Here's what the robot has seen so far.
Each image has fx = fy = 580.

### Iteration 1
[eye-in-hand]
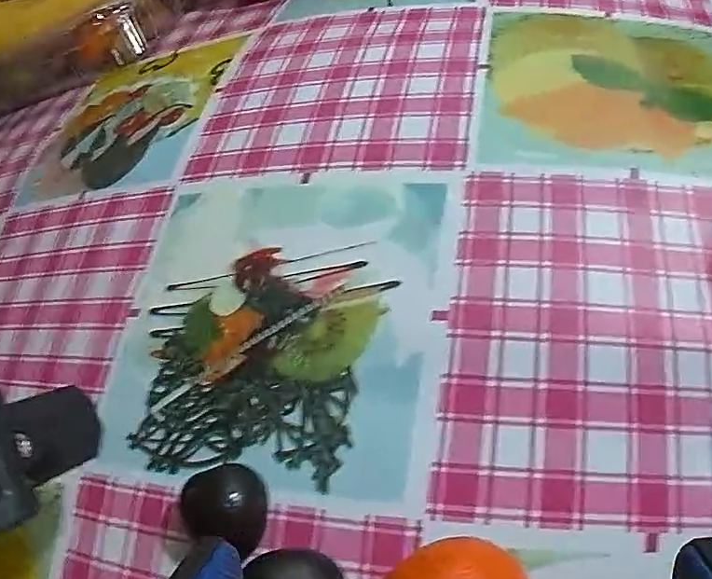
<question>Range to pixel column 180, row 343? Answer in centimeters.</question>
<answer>roughly 19.5 centimetres</answer>

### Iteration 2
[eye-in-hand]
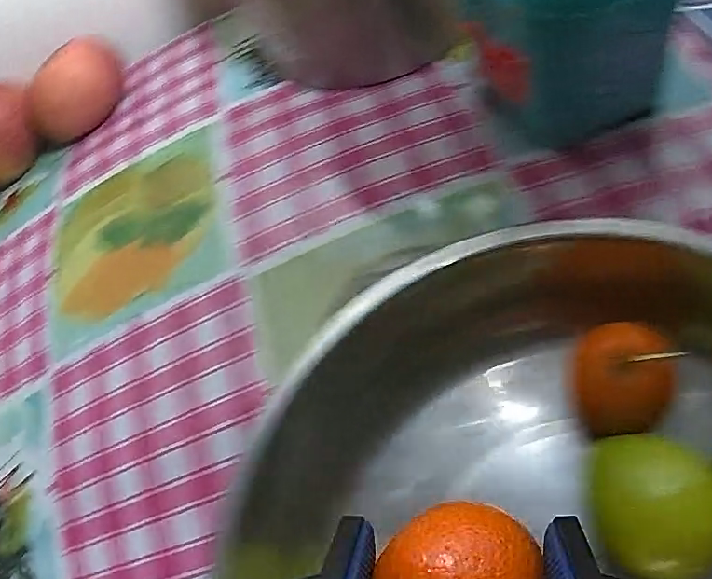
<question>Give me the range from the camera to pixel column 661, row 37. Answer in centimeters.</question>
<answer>roughly 19.0 centimetres</answer>
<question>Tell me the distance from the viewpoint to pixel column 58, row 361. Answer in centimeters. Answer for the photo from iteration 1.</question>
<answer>roughly 20.8 centimetres</answer>
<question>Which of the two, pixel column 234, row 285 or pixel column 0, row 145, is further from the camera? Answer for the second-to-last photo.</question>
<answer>pixel column 0, row 145</answer>
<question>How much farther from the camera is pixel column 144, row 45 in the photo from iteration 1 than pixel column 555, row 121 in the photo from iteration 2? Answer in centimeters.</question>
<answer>10.6 centimetres</answer>
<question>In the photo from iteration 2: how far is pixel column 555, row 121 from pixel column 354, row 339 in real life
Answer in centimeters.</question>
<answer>roughly 12.5 centimetres</answer>
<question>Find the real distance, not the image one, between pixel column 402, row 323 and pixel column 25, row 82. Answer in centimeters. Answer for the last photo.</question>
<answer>roughly 38.3 centimetres</answer>
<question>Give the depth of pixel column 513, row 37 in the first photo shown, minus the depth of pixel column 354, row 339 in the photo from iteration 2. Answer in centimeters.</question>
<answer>5.8 centimetres</answer>
